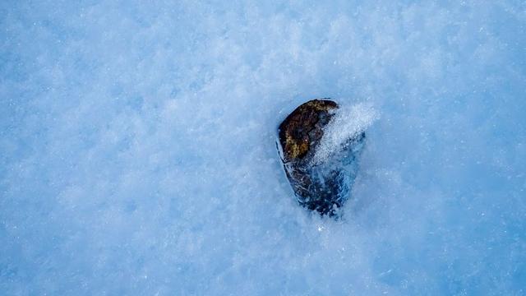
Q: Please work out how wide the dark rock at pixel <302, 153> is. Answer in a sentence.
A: The dark rock at pixel <302, 153> is approximately 3.3 in in width.
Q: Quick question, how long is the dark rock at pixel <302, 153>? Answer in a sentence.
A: The overall length of the dark rock at pixel <302, 153> works out to 4.7 in.
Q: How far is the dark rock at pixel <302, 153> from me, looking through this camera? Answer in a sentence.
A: Along the camera's viewing axis, the dark rock at pixel <302, 153> is 24.5 in out.
